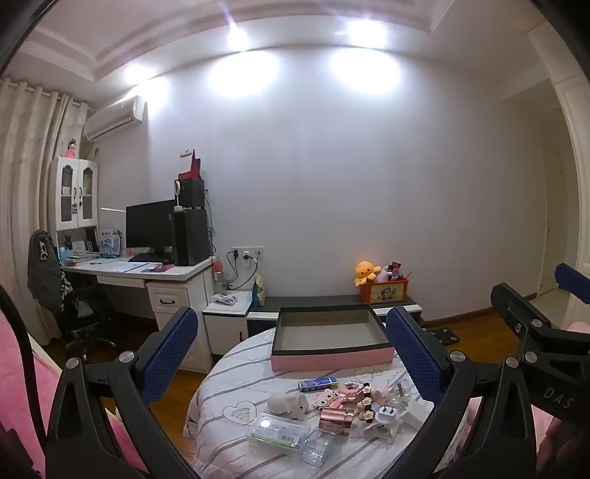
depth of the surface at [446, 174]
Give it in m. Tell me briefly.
About 1.48 metres from the camera.
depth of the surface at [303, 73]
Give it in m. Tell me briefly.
About 1.45 metres from the camera.
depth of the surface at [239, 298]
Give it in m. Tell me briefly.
About 1.53 metres from the camera.
